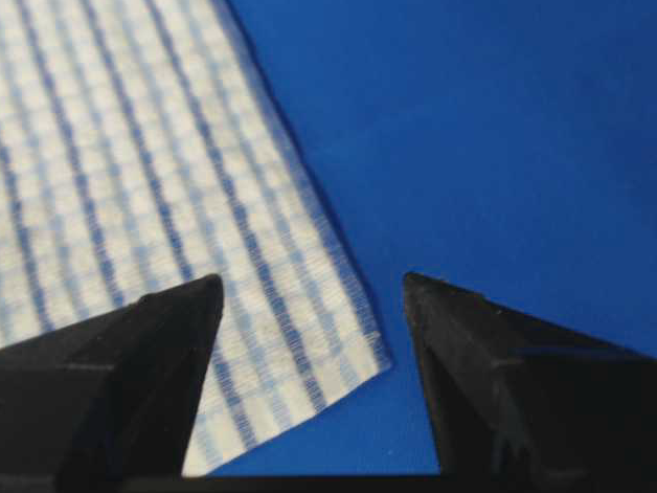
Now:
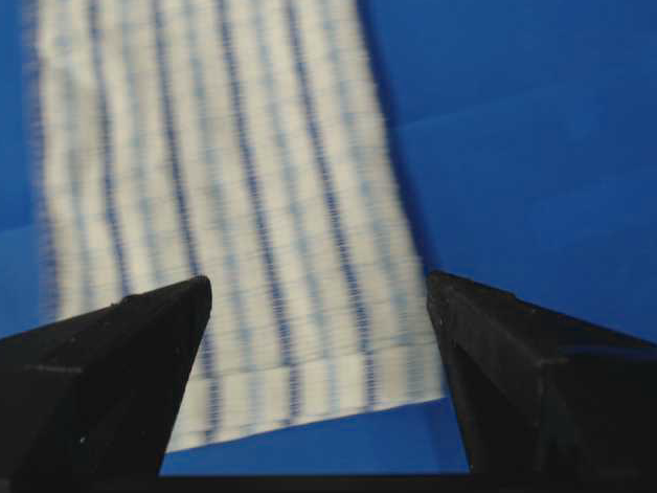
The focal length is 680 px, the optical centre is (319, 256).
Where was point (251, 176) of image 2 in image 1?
out of view
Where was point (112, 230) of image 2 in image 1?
out of view
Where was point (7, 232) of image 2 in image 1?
out of view
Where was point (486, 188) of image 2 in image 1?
hidden
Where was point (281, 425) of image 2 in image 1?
out of view
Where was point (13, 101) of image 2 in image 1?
out of view
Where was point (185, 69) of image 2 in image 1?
out of view
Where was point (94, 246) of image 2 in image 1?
out of view
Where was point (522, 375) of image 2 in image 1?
on the gripper
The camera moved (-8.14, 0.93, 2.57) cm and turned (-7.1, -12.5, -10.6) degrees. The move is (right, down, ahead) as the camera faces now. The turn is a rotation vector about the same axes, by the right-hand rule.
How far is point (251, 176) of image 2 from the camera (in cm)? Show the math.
In image 1: out of view, so can't triangulate
Depth ≈ 24.7 cm
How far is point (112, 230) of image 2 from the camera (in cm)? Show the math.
In image 1: out of view, so can't triangulate
Depth ≈ 25.1 cm
